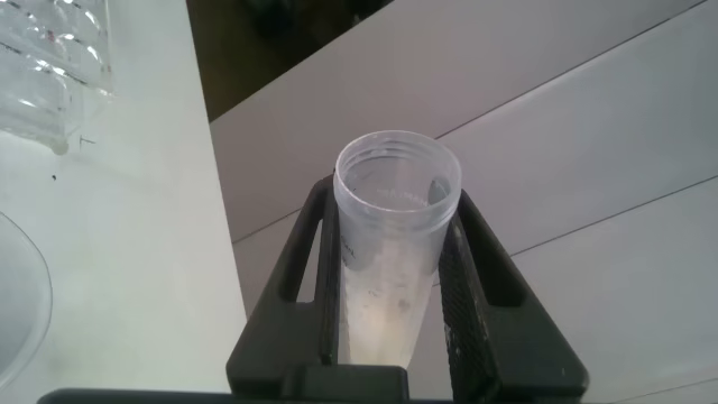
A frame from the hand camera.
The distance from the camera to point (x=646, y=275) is seventy-three centimetres.
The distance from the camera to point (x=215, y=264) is thirty-six centimetres.
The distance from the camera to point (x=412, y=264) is eleven centimetres.
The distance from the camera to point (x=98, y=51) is twenty-six centimetres.
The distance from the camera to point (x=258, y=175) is one hundred twenty-five centimetres.
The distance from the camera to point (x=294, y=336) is seven centimetres.
